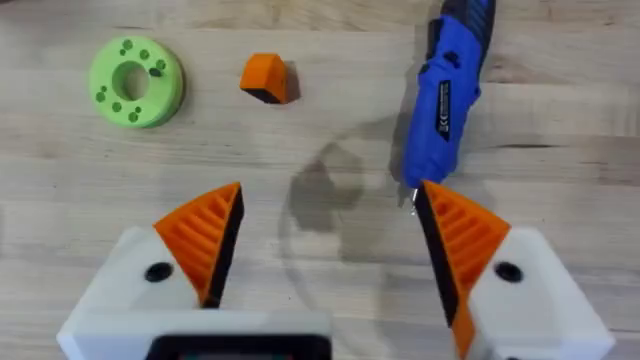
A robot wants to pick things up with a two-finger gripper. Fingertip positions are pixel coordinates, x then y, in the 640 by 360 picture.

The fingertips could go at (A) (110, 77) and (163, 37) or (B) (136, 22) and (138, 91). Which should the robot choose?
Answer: B

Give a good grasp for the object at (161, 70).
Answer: [[140, 83], [154, 30]]

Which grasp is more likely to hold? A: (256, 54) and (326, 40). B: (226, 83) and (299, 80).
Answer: B

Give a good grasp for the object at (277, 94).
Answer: [[237, 74], [287, 73]]

